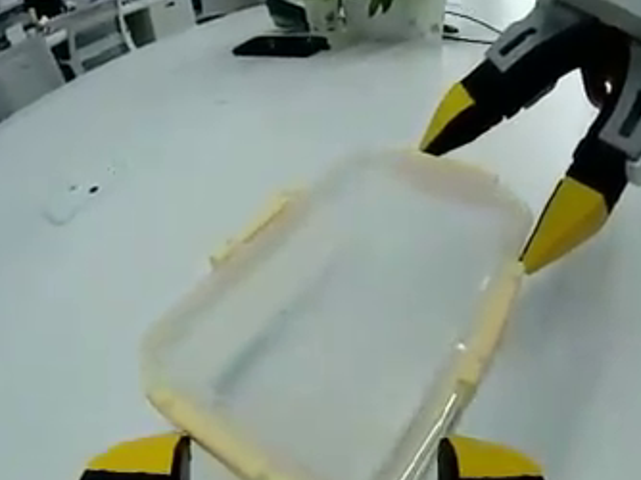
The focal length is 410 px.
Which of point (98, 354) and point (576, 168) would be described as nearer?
point (576, 168)

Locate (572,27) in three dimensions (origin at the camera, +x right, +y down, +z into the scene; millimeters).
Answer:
(127, -108, 155)

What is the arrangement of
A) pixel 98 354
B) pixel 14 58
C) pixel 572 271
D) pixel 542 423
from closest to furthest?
pixel 542 423
pixel 98 354
pixel 572 271
pixel 14 58

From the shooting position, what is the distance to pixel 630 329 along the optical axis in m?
0.195

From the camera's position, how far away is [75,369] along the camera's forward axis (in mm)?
207

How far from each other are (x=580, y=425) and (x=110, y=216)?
0.377 meters

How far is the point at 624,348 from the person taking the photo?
0.613 feet

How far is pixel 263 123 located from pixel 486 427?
36.5cm

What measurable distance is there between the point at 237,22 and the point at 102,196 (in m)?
0.810

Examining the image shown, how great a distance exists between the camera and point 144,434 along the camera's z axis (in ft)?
0.580

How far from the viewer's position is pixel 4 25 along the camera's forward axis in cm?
353.4

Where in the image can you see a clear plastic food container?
(332, 327)

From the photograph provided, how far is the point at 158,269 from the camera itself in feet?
0.880

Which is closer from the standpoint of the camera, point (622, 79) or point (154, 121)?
point (622, 79)

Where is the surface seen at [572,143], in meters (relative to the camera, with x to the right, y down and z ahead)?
(0.270, -0.106, 0.366)

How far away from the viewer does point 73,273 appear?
27.2cm

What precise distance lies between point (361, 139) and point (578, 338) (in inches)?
10.43

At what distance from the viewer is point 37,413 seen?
0.183 metres
